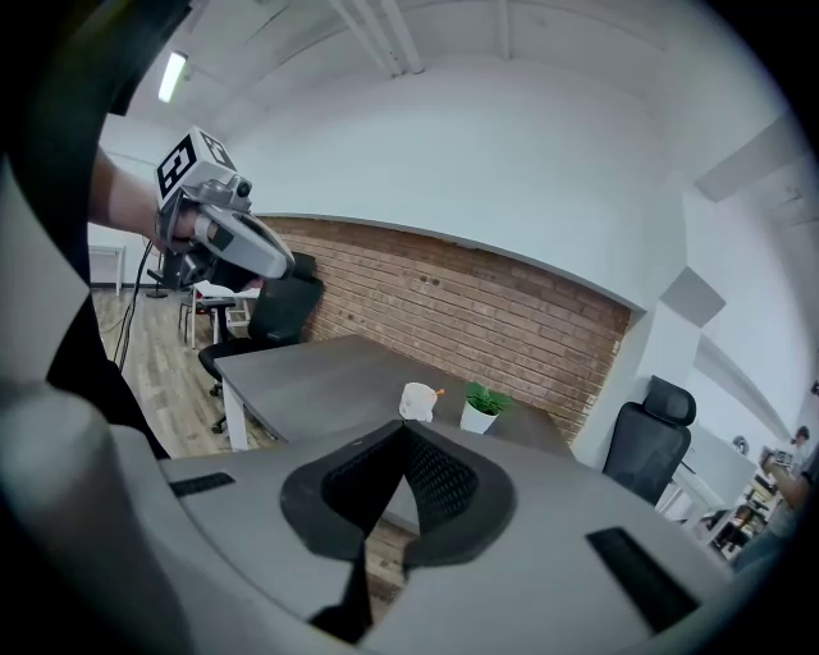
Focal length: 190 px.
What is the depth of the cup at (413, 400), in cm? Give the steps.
Physical span ≈ 9.5 cm
Edge pixels: (401, 397), (433, 406)
Span in pixels = √((433 − 401)² + (406 − 397)²) = 33 px
Depth = focal length × physical span / span in pixels = 190 × 9.5 / 33 = 54.7 cm
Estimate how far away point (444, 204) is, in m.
0.83
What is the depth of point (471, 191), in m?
0.79
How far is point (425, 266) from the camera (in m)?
1.03
